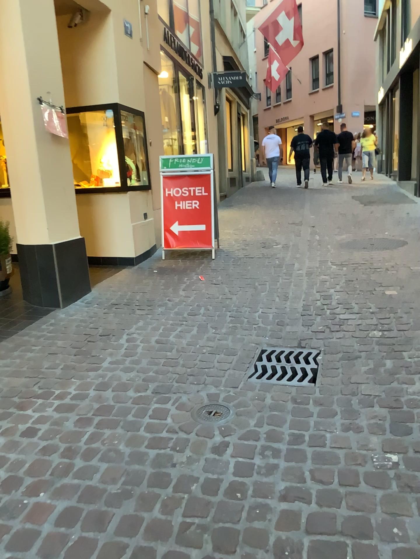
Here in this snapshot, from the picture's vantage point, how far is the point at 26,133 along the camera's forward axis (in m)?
3.66

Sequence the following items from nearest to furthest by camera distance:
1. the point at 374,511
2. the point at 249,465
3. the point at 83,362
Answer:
the point at 374,511 < the point at 249,465 < the point at 83,362

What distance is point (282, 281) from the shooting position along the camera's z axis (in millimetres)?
4207

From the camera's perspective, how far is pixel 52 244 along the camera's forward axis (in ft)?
12.3

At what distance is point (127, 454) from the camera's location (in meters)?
1.90

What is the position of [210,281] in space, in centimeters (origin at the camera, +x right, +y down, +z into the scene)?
(1, 8, 435)

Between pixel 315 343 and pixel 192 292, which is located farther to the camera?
pixel 192 292

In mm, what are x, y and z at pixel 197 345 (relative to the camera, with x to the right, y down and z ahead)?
(-78, 461, 2996)

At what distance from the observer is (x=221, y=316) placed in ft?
11.4

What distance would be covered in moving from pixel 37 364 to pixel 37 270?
120 centimetres

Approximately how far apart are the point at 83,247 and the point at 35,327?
1077mm

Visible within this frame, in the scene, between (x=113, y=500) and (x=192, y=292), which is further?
(x=192, y=292)

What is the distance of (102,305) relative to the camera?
3816 mm

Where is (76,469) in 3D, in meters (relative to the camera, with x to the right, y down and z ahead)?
(-0.52, 0.77, 1.82)

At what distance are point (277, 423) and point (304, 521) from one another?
57 cm

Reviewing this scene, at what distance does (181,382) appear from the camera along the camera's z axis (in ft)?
8.27

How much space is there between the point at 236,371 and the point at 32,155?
2.37 metres

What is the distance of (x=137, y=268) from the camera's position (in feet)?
16.3

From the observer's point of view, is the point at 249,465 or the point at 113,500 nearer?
the point at 113,500

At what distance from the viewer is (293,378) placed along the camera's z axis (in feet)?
8.43

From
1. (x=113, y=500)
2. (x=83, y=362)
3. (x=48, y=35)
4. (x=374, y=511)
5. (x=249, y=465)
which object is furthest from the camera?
(x=48, y=35)

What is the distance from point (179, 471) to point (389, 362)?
4.43ft

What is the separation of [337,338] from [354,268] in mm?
1560
